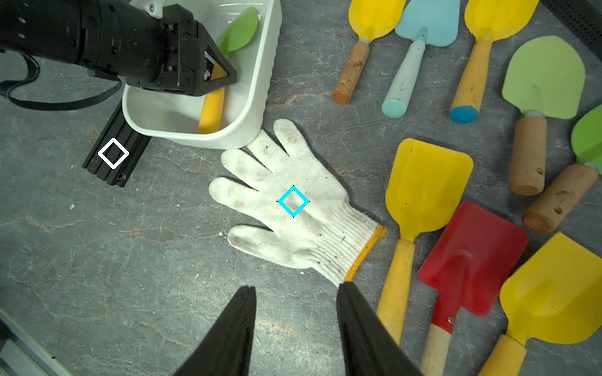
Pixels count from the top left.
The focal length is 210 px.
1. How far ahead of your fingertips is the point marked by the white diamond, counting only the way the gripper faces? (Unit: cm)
Along where the gripper points, the separation between its tips and the point marked by the white diamond is 21.5 cm.
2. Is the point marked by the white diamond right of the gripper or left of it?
The point marked by the white diamond is positioned to the gripper's left.
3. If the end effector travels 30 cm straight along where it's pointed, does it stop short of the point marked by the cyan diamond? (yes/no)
no
